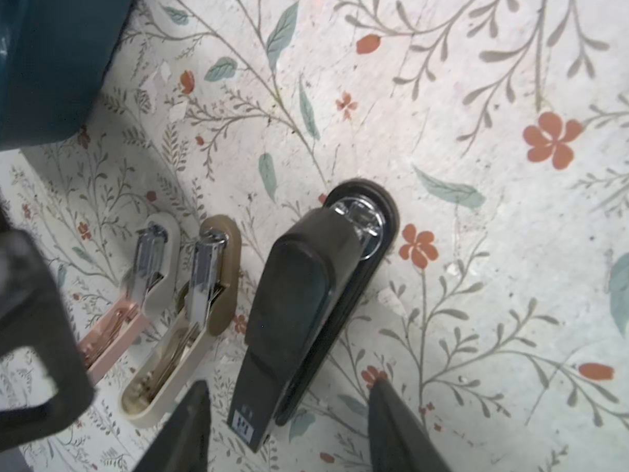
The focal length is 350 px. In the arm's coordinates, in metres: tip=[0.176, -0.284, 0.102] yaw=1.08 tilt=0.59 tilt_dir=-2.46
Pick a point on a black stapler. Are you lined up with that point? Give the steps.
Black stapler: at (305, 310)
Where the gripper would land: (381, 271)
Error right in the picture ≈ -0.010 m
Error up in the picture ≈ 0.008 m, after correcting for the viewing angle (in raw pixels, the point is below the landing spot)
Picture right, in the arm's axes = (cos(yaw), sin(yaw)) = (cos(1.08), sin(1.08)) = (0.471, 0.882)
Picture up, in the arm's axes = (-sin(yaw), cos(yaw)) = (-0.882, 0.471)
Move = error right · picture right + error up · picture up = -0.010 · (0.471, 0.882) + 0.008 · (-0.882, 0.471) = (-0.012, -0.005) m
Target = tip + move = (0.176, -0.284) + (-0.012, -0.005) = (0.164, -0.289) m
Distance to move = √((-0.012)² + (-0.005)²) = 0.013 m
Lined up (within 0.02 m)? 0.013 < 0.02, so yes
